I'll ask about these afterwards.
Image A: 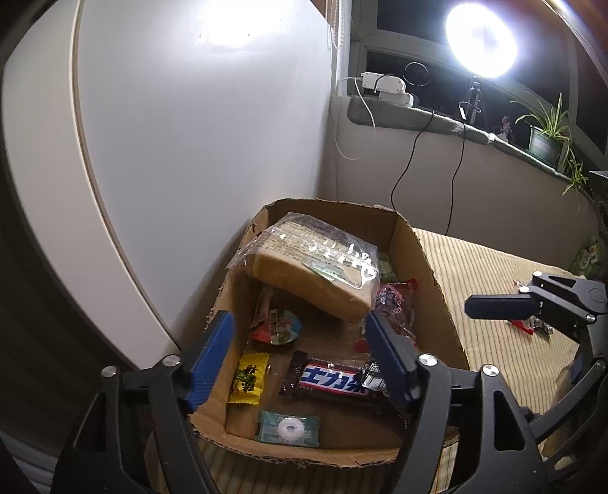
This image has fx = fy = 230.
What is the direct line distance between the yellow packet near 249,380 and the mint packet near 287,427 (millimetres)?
roughly 46 mm
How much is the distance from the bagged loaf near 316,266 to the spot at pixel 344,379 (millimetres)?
roughly 92 mm
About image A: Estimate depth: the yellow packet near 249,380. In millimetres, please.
roughly 151 mm
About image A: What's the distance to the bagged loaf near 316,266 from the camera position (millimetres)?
roughly 190 mm
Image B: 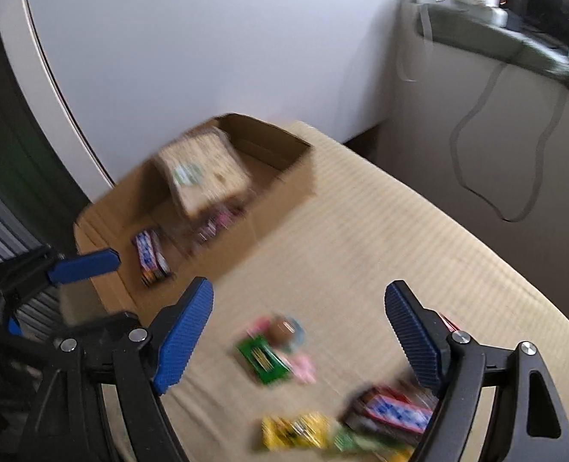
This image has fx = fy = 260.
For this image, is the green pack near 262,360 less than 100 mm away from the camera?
no
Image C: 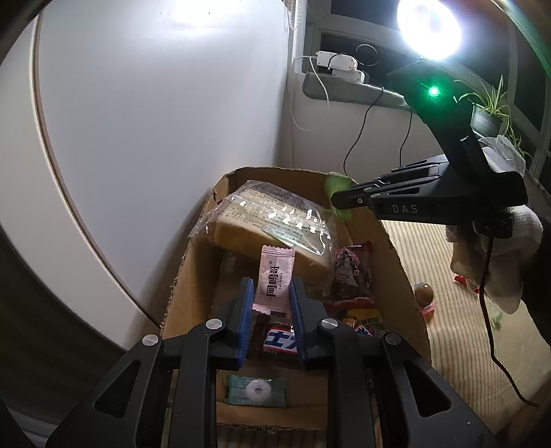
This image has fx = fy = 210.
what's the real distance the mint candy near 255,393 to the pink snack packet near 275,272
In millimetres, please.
roughly 95 mm
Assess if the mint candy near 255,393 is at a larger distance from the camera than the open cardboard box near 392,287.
no
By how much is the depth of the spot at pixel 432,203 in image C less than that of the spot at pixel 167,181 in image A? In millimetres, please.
35 mm
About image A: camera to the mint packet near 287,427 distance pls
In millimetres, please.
roughly 130 mm
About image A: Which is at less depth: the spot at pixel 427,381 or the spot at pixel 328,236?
the spot at pixel 427,381
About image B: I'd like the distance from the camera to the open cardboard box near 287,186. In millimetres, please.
roughly 249 mm
